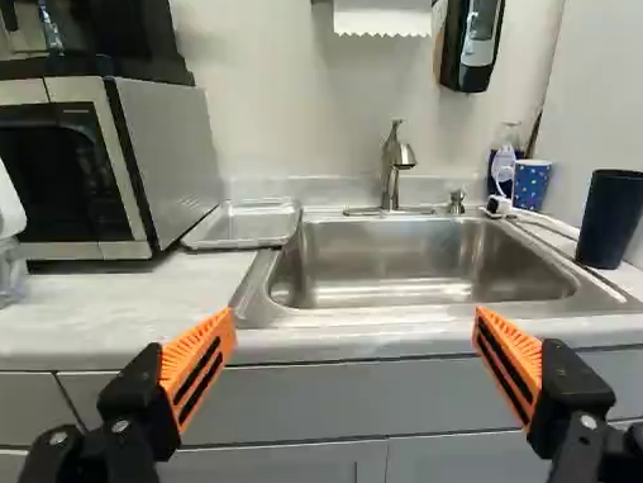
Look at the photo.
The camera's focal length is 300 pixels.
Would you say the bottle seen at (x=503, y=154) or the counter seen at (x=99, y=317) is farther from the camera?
The bottle is the more distant one.
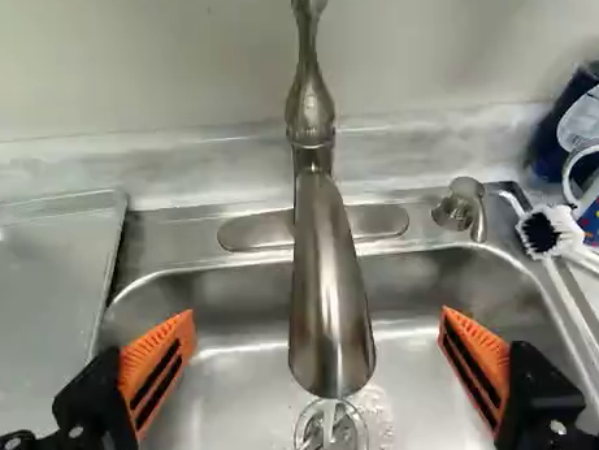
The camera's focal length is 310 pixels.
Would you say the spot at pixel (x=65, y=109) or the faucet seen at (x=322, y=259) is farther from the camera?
The spot at pixel (x=65, y=109) is the more distant one.
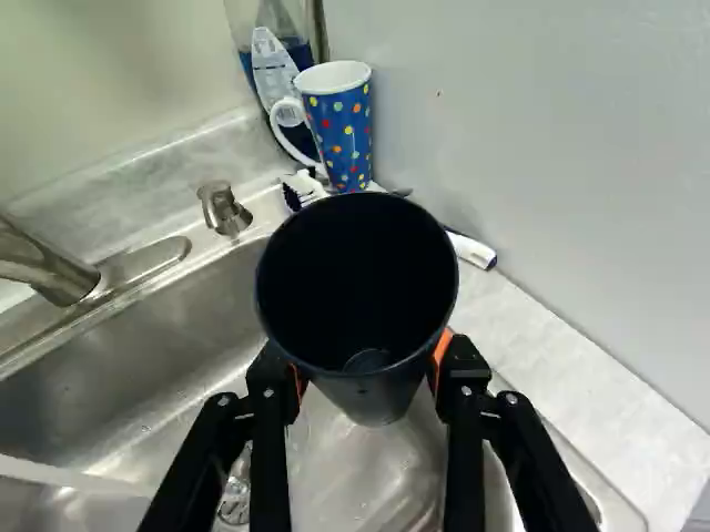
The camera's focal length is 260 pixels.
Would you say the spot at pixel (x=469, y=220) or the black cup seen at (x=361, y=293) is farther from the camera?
The spot at pixel (x=469, y=220) is the more distant one.
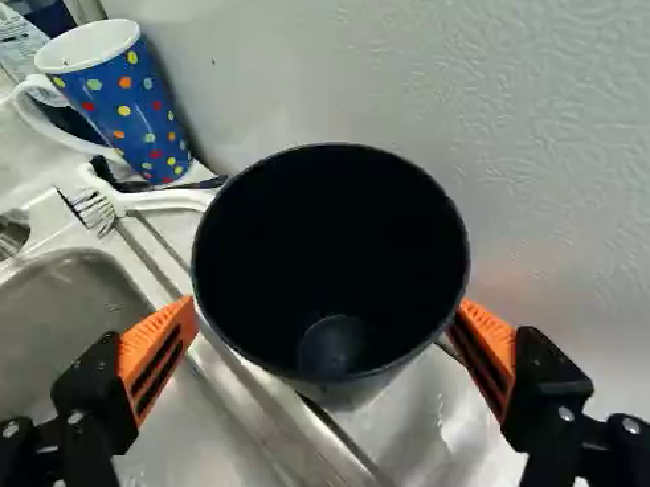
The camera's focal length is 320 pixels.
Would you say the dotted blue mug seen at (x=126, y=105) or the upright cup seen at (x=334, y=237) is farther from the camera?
The dotted blue mug is the more distant one.
